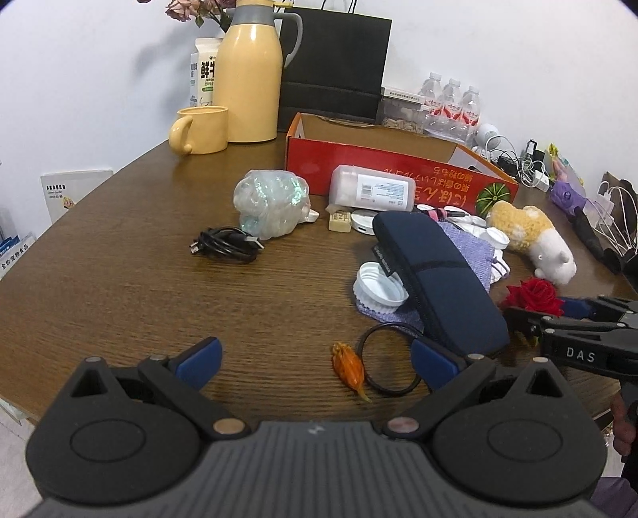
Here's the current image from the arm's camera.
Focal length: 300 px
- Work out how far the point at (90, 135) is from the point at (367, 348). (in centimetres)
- 109 cm
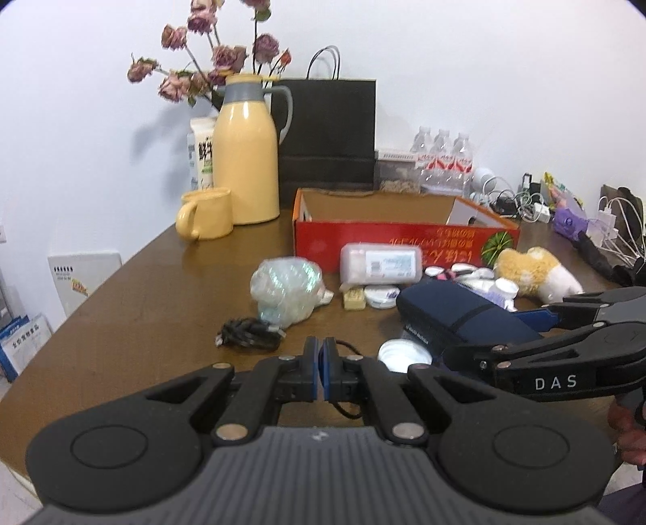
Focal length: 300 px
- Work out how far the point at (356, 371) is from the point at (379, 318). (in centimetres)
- 20 cm
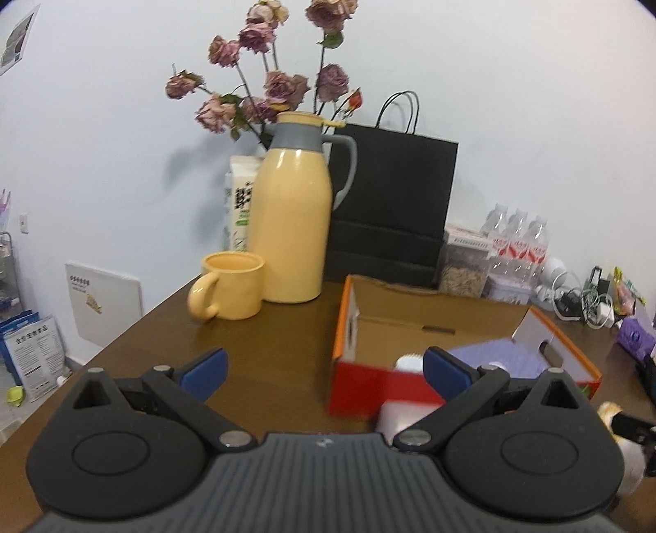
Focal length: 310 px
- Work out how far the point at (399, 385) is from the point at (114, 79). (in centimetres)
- 110 cm
